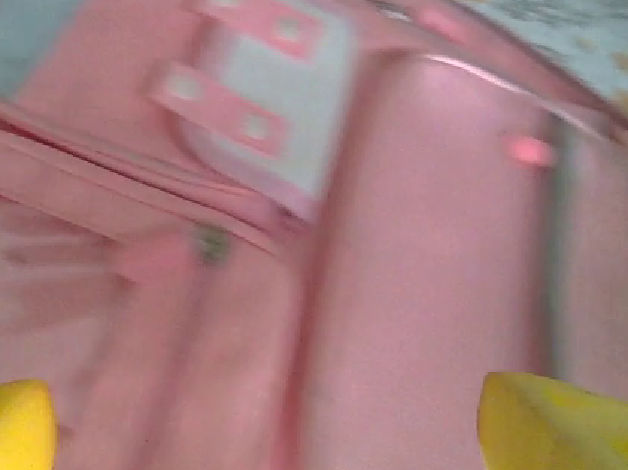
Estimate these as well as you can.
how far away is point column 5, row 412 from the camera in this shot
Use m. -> 0.078
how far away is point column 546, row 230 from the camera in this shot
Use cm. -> 27.9
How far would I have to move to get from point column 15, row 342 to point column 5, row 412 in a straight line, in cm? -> 12.6
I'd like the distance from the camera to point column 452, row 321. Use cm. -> 24.3
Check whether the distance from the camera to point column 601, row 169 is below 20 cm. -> No.
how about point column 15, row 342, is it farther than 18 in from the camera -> No.
